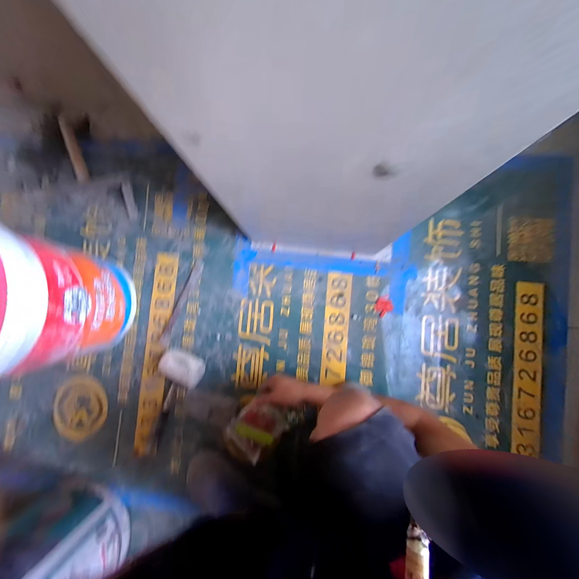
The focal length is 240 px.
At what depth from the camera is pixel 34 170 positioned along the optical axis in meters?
0.720

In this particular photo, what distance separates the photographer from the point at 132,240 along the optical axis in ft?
2.338

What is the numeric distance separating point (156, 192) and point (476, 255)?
0.911m

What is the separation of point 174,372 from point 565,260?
40.97 inches

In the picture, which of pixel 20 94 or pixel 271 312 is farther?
pixel 20 94

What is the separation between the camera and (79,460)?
2.202 ft

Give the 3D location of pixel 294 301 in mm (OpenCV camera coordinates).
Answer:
(13, 32, 668)

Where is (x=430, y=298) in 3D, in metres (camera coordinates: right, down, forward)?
(0.379, 0.024, 0.658)

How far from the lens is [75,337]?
1.729ft

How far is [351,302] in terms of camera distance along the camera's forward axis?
2.179 feet

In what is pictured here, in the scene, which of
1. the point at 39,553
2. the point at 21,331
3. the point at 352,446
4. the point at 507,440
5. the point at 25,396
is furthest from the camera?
the point at 25,396

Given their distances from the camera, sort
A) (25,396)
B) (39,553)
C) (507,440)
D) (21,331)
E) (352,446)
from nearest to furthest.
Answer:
1. (352,446)
2. (21,331)
3. (39,553)
4. (507,440)
5. (25,396)

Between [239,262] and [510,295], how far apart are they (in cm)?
73.2

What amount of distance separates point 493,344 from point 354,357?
14.27 inches

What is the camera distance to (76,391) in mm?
690

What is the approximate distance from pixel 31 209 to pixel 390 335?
3.561 feet

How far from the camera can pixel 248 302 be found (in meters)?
0.679

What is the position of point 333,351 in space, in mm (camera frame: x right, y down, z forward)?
(119, 167, 657)

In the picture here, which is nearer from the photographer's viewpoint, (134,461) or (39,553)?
(39,553)

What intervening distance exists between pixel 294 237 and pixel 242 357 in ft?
1.177

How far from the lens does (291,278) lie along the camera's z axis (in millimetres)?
672

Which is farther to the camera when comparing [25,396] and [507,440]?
[25,396]

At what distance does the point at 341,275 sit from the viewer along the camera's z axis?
2.200 ft
